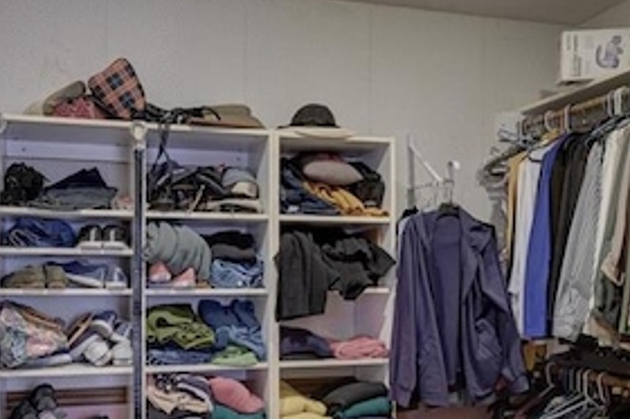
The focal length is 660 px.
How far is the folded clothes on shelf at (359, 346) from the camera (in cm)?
246.2
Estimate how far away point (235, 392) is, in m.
2.312
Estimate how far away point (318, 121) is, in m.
2.439
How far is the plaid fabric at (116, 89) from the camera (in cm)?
222.5
